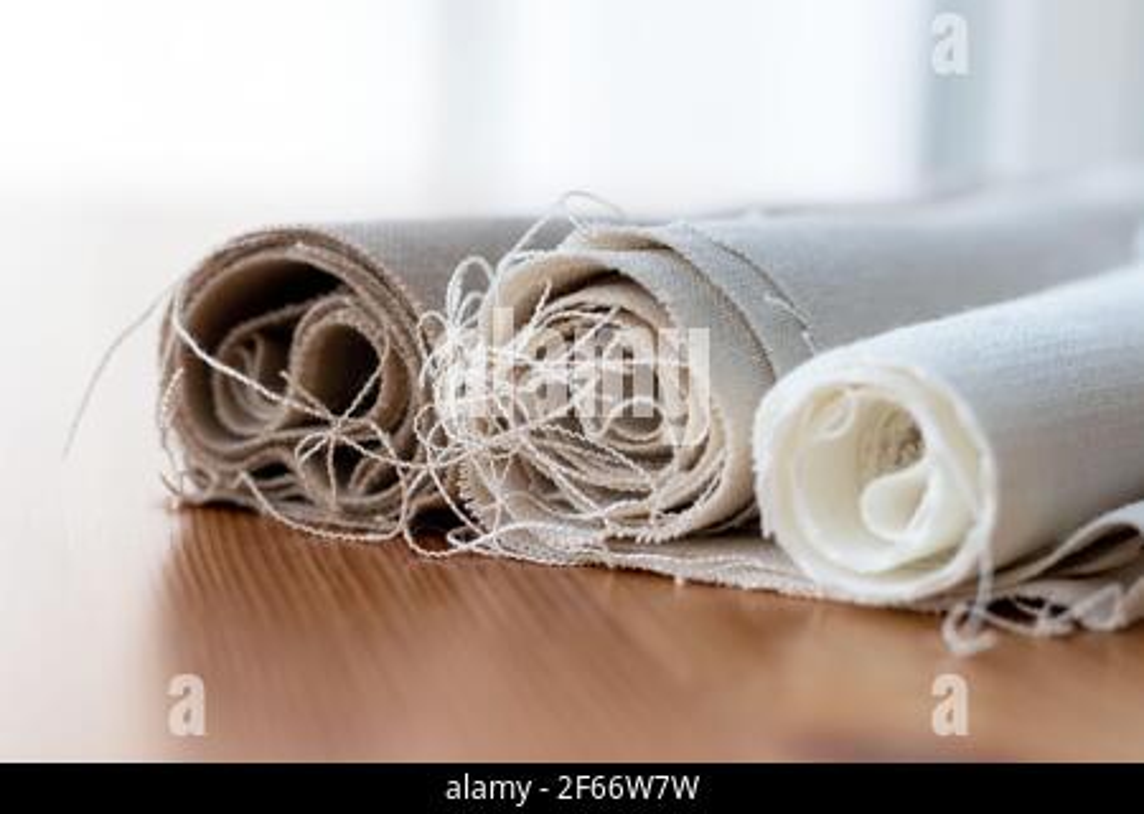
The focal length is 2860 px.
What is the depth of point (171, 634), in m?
0.51
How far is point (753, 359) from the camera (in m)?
0.55
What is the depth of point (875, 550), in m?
0.52
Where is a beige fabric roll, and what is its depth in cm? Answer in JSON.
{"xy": [316, 367], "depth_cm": 58.9}
